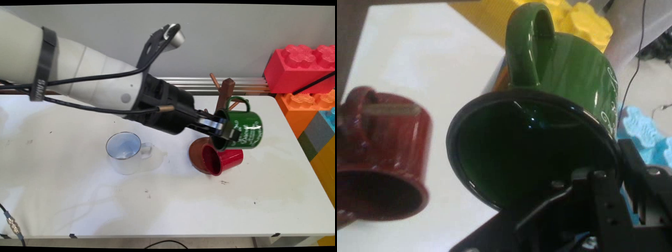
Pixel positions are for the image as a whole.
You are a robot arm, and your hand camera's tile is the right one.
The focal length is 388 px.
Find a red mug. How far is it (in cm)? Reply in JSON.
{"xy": [382, 155], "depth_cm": 31.8}
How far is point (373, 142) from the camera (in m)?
0.324
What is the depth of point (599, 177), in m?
0.133
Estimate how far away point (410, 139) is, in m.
0.352
